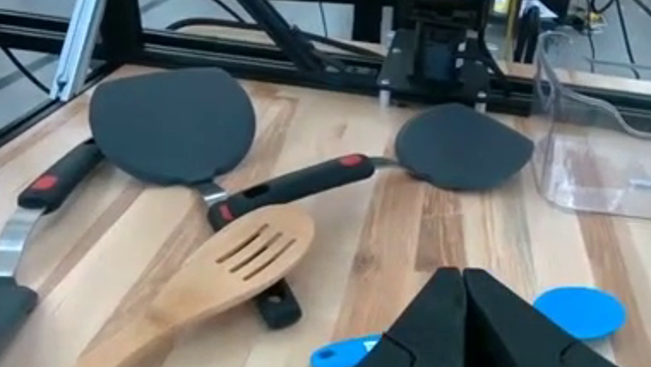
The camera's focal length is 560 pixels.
Please tell me the depth of the spot at pixel (458,2) as seen from the camera. Roughly is fine. Roughly 555 millimetres.
Tell me if the spot at pixel (232,283) is farther away than the spot at pixel (514,311). (yes/no) yes
what is distance of the spot at pixel (506,83) to the camera
Roughly is fine. About 618 millimetres from the camera.
Tell me the distance between the spot at pixel (33,211) and the spot at pixel (232,283). Roughly is fine. Estimated: 160 millimetres.
Roughly how far is the spot at pixel (514,311) from the spot at pixel (506,83) in the actual scene? Roughly is fine. Looks like 584 millimetres.
checking depth order, the spot at pixel (300,60) or the spot at pixel (638,347) nearer the camera? The spot at pixel (638,347) is in front.
What's the distance between the spot at pixel (458,2) and the spot at pixel (638,347)? Roughly is fine. Around 373 millimetres, point to point.
